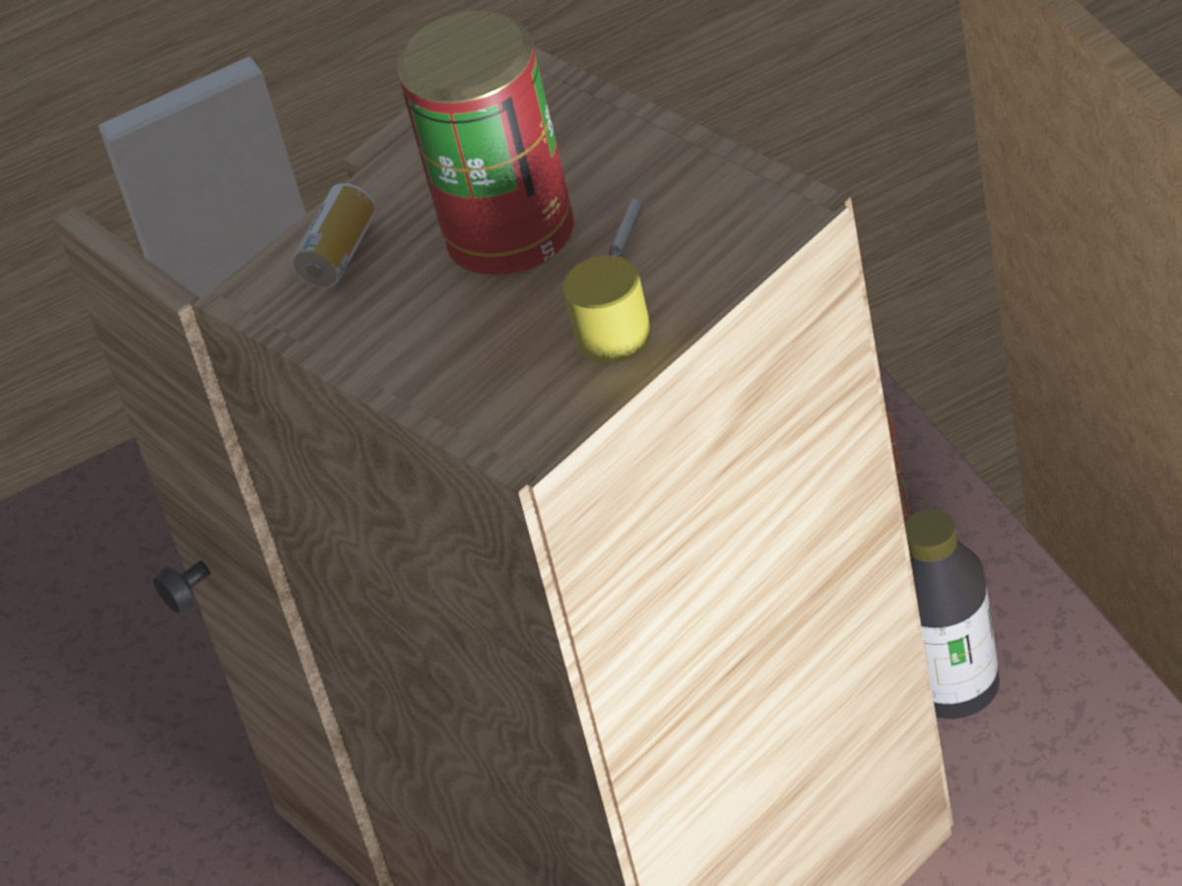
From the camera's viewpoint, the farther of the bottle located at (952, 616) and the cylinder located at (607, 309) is the bottle.
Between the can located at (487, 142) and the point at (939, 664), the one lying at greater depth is the point at (939, 664).
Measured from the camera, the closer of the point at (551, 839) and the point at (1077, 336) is the point at (551, 839).
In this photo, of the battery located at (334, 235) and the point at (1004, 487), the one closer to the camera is the battery located at (334, 235).
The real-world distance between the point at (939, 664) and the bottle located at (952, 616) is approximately 0.04 m.
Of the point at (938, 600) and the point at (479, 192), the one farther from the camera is the point at (938, 600).
